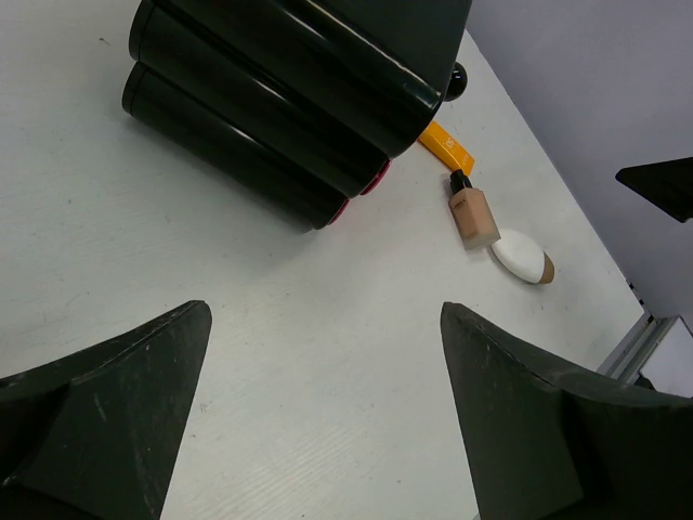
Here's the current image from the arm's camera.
Q: The bottle seen at column 470, row 208 — real length (m)? Reply in plain English.
A: It's about 0.100 metres long.
Q: What's the bottle seen at column 470, row 208's width (m)? Reply in plain English.
A: My estimate is 0.040 metres.
Q: depth of the bottle seen at column 470, row 208
(Unit: m) Reply in plain English.
A: I'd say 0.496 metres.
